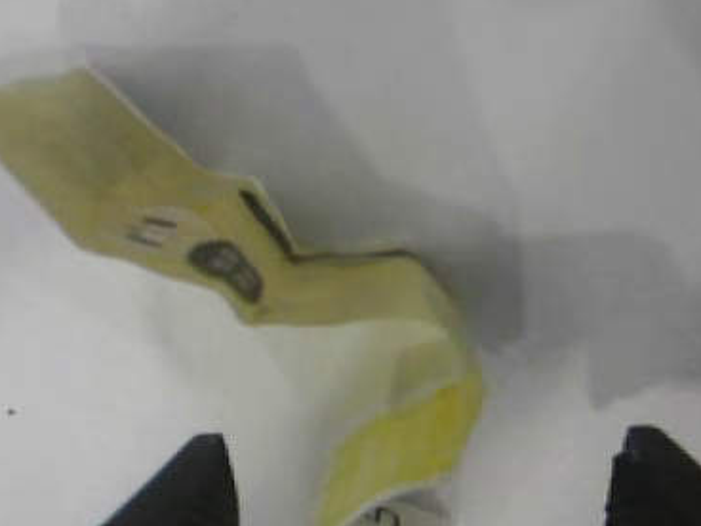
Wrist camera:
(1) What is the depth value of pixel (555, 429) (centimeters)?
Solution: about 13.8 cm
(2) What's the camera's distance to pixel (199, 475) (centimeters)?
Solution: about 10.5 cm
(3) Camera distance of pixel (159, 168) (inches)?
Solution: about 5.0 in
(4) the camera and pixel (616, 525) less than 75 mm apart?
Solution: no
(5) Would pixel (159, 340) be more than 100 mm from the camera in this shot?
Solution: yes
